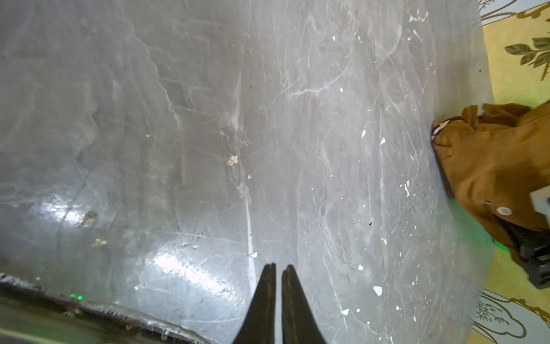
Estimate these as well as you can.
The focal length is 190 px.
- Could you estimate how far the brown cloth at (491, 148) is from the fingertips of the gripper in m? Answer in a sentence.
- The straight-line distance between the gripper tips and the brown cloth at (491, 148) is 0.390 metres.
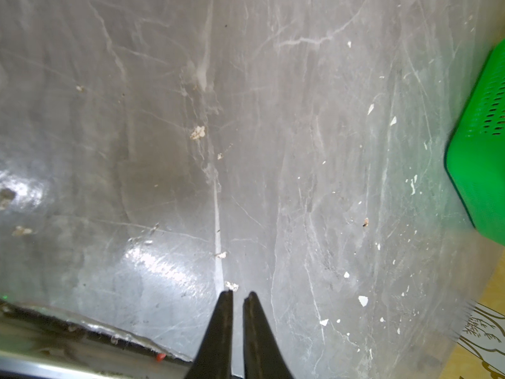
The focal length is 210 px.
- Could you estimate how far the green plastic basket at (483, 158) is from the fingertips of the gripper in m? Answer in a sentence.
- The straight-line distance between the gripper tips and the green plastic basket at (483, 158) is 0.361 metres.
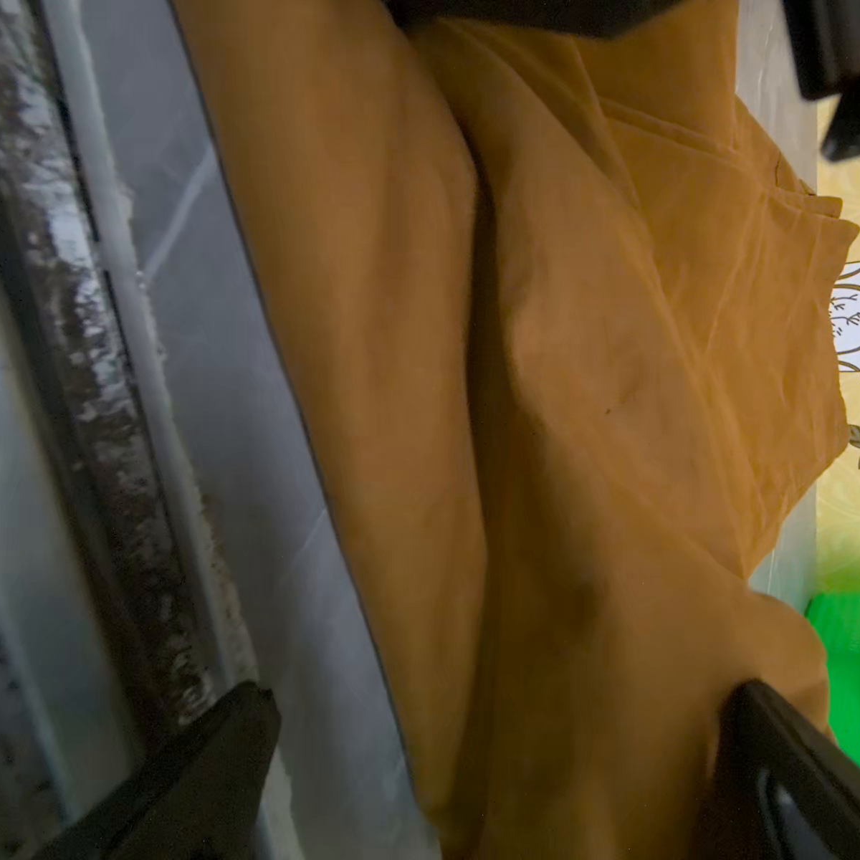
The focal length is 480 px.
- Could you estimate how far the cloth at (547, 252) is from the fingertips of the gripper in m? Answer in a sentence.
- The straight-line distance between the gripper tips and the cloth at (547, 252) is 0.087 metres.
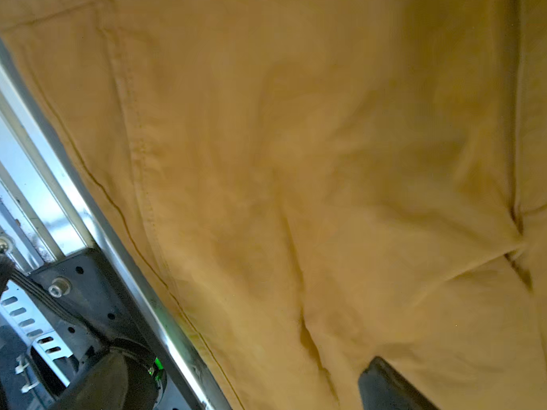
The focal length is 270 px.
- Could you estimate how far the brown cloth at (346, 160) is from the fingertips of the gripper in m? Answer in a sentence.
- The straight-line distance between the gripper tips and the brown cloth at (346, 160) is 0.107 metres.
